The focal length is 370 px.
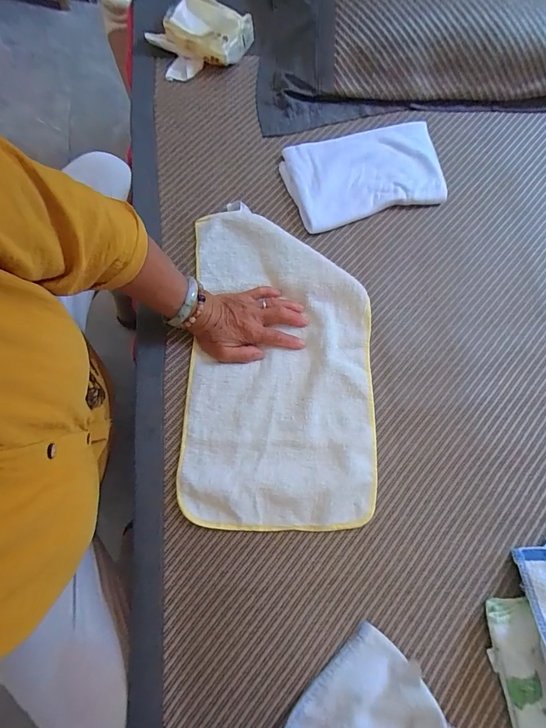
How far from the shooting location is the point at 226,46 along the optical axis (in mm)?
603

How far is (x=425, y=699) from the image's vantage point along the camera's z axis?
38.4 centimetres

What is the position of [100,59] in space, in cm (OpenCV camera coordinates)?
(-57.7, -102.1, 122.3)

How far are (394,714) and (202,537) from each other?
28.0 cm

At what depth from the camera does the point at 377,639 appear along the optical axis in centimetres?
42.4

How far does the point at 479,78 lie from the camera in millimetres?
628

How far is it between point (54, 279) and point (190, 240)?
10.44 inches

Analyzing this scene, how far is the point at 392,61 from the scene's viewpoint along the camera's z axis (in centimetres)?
60.9

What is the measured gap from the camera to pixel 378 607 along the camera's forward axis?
0.44 m

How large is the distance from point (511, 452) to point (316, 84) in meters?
0.65

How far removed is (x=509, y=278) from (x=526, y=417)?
21.7 centimetres

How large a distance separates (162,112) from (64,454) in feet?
1.96

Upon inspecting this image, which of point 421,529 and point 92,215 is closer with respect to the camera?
point 92,215

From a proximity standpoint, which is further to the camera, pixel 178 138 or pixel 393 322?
pixel 178 138

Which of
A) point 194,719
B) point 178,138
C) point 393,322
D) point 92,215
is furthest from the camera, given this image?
point 178,138

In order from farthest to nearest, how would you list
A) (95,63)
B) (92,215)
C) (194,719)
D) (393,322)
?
(95,63) → (393,322) → (194,719) → (92,215)

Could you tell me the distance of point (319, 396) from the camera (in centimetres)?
49.7

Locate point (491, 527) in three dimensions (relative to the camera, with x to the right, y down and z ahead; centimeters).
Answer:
(28.2, 21.1, 47.2)

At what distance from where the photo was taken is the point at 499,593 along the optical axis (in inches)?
17.62

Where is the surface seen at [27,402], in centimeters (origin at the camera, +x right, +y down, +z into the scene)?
(-19.1, 3.0, 28.4)

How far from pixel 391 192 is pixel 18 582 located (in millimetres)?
653

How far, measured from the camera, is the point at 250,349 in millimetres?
508

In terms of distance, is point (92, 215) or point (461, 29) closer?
point (92, 215)
